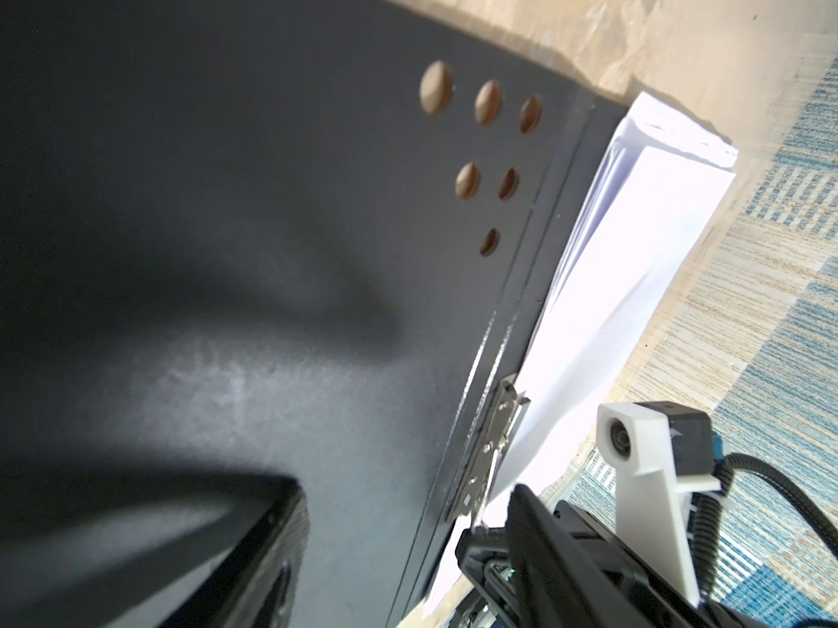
(1) How far forward until the jaws are level with the metal clip at (x=496, y=435) (centimeters)? Number only.
Solution: 6.1
(2) how much to nudge the hand left or right for the metal clip at (x=496, y=435)
Use centimeters.
Solution: right by 4.4
